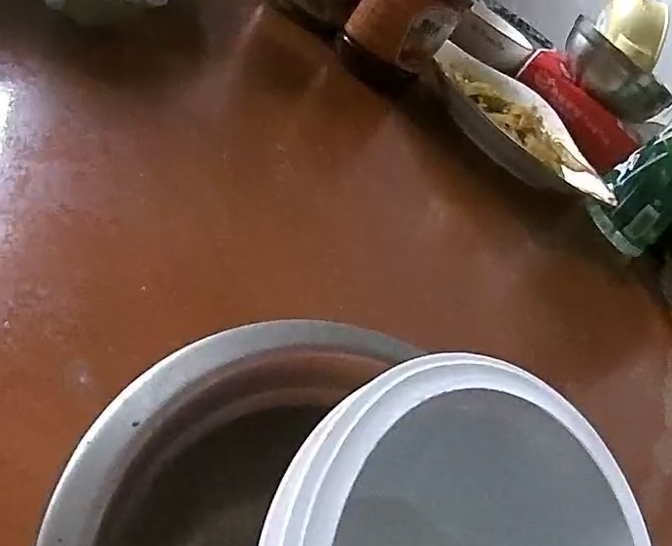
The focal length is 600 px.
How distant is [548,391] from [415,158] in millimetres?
240

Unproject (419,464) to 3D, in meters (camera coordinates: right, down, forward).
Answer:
(0.020, 0.043, 0.132)

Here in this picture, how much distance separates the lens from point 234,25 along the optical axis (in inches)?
14.04

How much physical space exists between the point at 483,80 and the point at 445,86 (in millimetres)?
96

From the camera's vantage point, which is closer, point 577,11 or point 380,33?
point 380,33

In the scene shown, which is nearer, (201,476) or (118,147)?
(201,476)

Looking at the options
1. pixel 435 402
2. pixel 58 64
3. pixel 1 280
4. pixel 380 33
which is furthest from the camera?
pixel 380 33

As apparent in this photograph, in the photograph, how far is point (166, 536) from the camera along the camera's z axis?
10.9cm

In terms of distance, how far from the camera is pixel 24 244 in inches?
6.53

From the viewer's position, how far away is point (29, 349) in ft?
0.472

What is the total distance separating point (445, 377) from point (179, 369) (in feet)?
0.169

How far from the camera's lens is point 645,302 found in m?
0.449

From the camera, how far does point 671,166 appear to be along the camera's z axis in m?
0.429

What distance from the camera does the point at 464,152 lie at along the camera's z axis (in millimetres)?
403

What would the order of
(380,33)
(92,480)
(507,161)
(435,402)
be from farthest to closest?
(507,161), (380,33), (435,402), (92,480)

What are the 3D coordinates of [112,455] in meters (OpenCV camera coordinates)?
(-0.038, 0.030, 0.093)

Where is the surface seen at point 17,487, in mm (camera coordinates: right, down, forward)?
(-74, 48, 118)

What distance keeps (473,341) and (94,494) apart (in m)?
0.199

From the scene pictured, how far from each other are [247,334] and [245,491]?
0.119 feet

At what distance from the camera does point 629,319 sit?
39.8 centimetres

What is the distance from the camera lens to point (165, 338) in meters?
0.170

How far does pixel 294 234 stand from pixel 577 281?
8.83 inches

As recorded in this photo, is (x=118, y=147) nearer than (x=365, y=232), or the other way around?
(x=118, y=147)
